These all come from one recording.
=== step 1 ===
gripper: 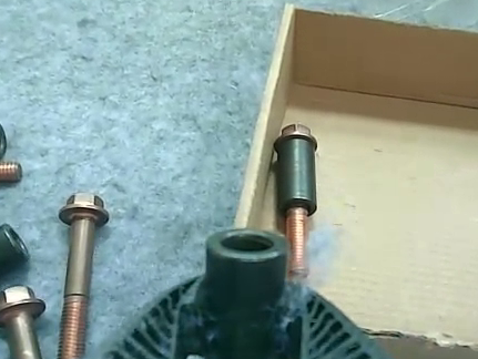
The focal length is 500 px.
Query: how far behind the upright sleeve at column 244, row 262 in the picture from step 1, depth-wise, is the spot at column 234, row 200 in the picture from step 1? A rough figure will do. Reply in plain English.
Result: About 13 cm further away.
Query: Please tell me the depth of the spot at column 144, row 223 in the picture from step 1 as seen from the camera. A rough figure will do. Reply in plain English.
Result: It's about 23 cm away.
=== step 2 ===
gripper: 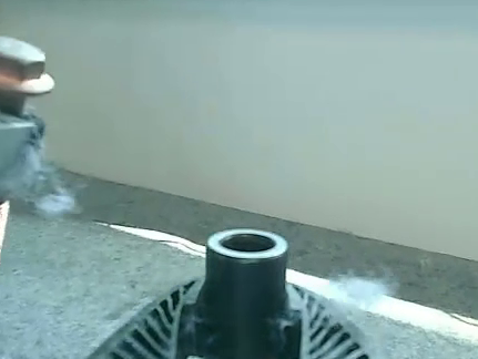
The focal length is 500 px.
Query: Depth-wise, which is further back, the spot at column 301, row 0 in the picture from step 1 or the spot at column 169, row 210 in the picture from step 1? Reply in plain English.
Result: The spot at column 301, row 0 in the picture from step 1, it's more distant.
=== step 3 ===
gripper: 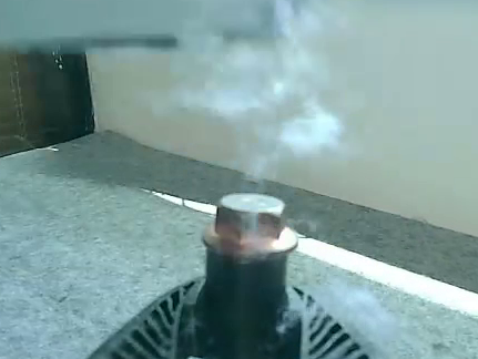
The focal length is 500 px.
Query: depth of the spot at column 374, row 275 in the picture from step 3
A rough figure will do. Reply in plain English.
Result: Around 41 cm.
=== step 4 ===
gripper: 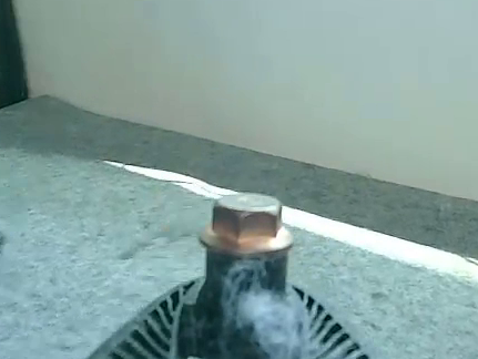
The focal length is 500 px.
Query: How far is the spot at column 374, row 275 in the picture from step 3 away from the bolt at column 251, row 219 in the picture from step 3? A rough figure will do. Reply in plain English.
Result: Roughly 33 cm.
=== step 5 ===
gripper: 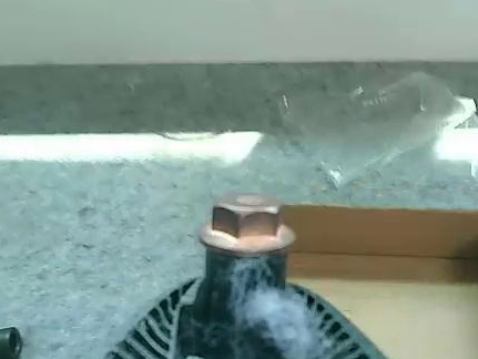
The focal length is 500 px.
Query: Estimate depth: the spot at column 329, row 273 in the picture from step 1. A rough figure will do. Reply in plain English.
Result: Estimated at 21 cm.
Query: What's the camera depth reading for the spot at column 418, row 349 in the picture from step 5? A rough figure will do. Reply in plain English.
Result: Maybe 27 cm.
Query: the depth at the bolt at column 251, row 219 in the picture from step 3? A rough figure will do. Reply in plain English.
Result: The bolt at column 251, row 219 in the picture from step 3 sits about 10 cm away.
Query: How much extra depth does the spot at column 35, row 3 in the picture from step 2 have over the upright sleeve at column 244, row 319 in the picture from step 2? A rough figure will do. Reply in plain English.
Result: 57 cm farther.
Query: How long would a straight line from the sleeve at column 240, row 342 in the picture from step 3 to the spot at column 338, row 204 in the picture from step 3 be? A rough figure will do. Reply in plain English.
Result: I'd say 45 cm.
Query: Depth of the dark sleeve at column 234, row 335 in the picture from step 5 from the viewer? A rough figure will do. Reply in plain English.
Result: I'd estimate 11 cm.
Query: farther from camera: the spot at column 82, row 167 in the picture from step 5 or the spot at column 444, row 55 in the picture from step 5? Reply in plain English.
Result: Looks like the spot at column 444, row 55 in the picture from step 5.
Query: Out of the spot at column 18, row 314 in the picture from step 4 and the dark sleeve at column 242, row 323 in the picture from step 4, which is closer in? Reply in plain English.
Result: The dark sleeve at column 242, row 323 in the picture from step 4, by the look of it.
